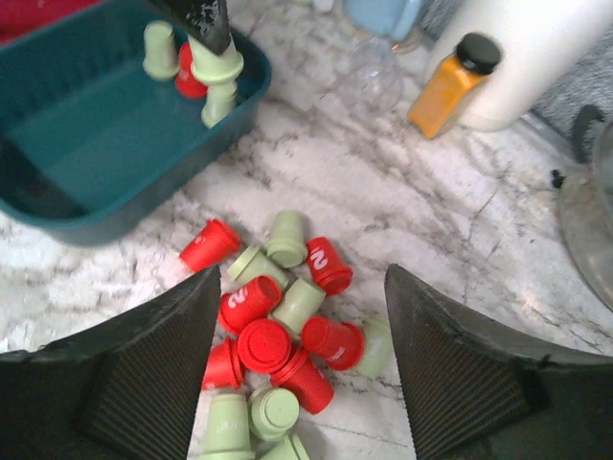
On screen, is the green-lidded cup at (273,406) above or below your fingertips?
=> below
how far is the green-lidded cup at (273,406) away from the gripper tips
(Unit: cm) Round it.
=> roughly 13 cm
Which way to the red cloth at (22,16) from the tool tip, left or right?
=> left
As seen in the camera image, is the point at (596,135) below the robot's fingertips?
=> no
